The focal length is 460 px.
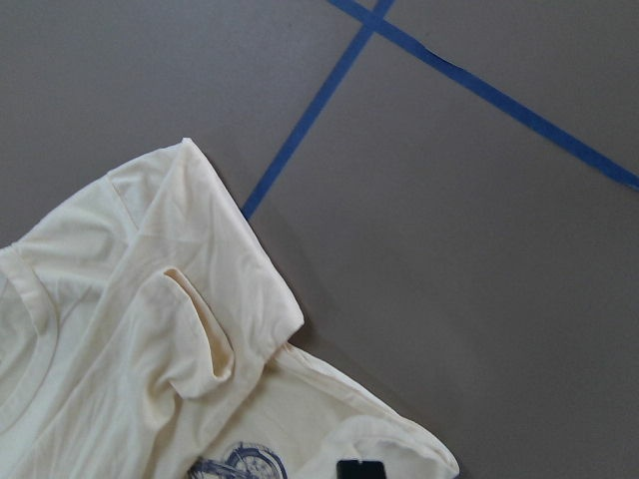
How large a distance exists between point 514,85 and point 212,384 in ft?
0.994

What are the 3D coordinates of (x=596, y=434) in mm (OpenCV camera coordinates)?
(175, 125, 292)

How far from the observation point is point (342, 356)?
33.0 centimetres

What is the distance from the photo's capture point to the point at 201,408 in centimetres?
35.2

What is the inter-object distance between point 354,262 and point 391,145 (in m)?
0.087

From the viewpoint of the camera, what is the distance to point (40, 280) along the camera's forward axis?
0.379 metres

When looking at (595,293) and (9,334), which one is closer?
(595,293)

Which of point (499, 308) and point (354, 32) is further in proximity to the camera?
point (354, 32)

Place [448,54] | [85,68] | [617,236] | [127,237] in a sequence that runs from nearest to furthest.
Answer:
[617,236] < [448,54] < [127,237] < [85,68]

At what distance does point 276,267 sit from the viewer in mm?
344

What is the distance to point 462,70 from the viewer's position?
315mm

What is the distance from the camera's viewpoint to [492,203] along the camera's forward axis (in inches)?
12.17

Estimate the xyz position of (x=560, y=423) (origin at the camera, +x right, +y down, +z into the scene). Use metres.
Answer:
(0.155, 0.120, 0.297)

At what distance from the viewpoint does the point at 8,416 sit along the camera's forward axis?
1.267 feet

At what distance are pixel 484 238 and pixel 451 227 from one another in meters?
0.023

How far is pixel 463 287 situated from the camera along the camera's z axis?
0.312 metres

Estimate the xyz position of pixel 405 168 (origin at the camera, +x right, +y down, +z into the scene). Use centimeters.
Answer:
(5.9, -4.9, 32.2)

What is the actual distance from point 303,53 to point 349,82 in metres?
0.043

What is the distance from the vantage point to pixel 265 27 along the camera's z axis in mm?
347

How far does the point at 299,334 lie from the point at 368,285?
2.50 inches

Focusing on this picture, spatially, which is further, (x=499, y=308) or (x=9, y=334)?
(x=9, y=334)

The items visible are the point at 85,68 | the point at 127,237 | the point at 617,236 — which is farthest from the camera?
the point at 85,68

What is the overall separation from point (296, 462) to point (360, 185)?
0.205 metres
